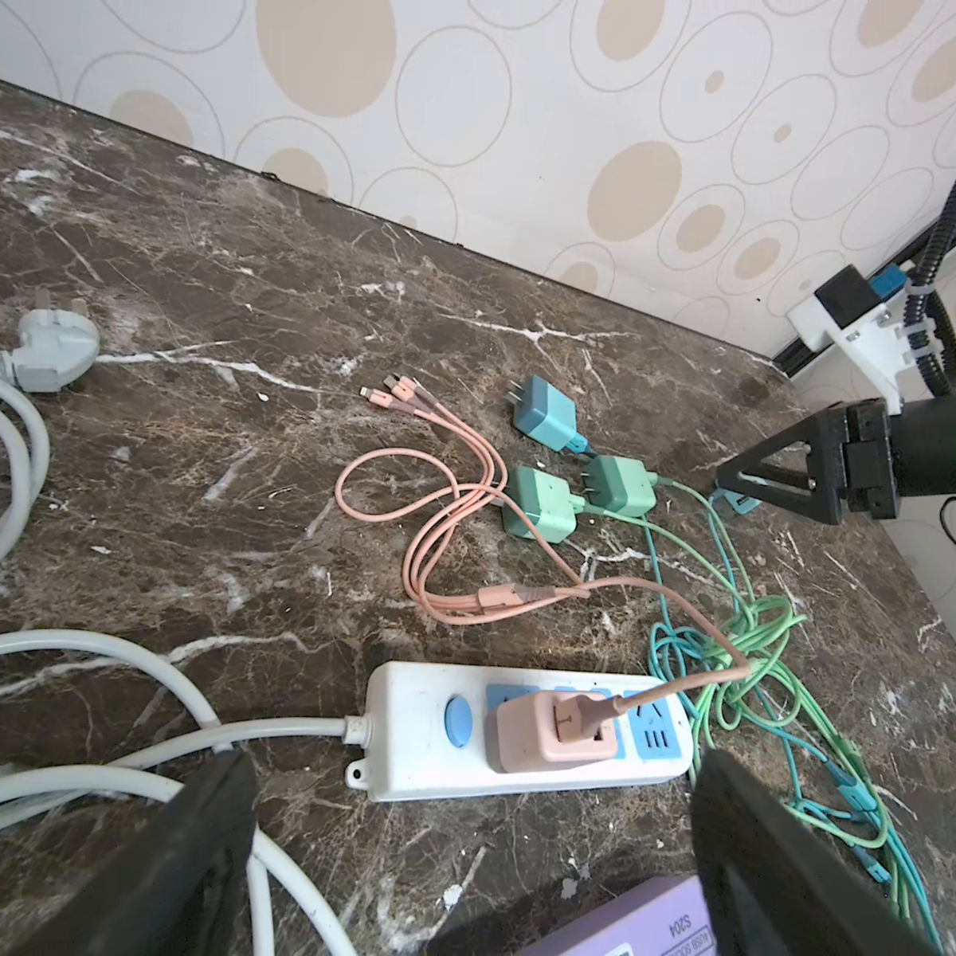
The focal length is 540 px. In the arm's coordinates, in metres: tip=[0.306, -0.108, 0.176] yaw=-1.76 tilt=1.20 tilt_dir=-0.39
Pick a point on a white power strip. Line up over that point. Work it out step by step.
White power strip: at (432, 754)
Spot straight below the gripper: (280, 871)
Offset right in the picture ≈ 0.055 m
Offset up in the picture ≈ 0.041 m
Picture right, in the arm's axes = (cos(yaw), sin(yaw)) = (cos(-1.76), sin(-1.76)) = (-0.188, -0.982)
Picture up, in the arm's axes = (-sin(yaw), cos(yaw)) = (0.982, -0.188)
Move = offset right × picture right + offset up × picture up = 0.055 × (-0.188, -0.982) + 0.041 × (0.982, -0.188) = (0.030, -0.062) m
New position = tip + move = (0.306, -0.108) + (0.030, -0.062) = (0.336, -0.170) m
Distance to move = √(0.030² + (-0.062)²) = 0.069 m
Already lined up (within 0.02 m)? 0.069 ≥ 0.02, so no
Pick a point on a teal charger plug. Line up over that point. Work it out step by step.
Teal charger plug: at (544, 420)
Spot straight below the gripper: (280, 871)
Offset right in the picture ≈ 0.139 m
Offset up in the picture ≈ 0.270 m
Picture right, in the arm's axes = (cos(yaw), sin(yaw)) = (cos(-1.76), sin(-1.76)) = (-0.188, -0.982)
Picture up, in the arm's axes = (-sin(yaw), cos(yaw)) = (0.982, -0.188)
Move = offset right × picture right + offset up × picture up = 0.139 × (-0.188, -0.982) + 0.270 × (0.982, -0.188) = (0.239, -0.187) m
New position = tip + move = (0.306, -0.108) + (0.239, -0.187) = (0.545, -0.295) m
Distance to move = √(0.239² + (-0.187)²) = 0.303 m
Already lined up (within 0.02 m)? 0.303 ≥ 0.02, so no
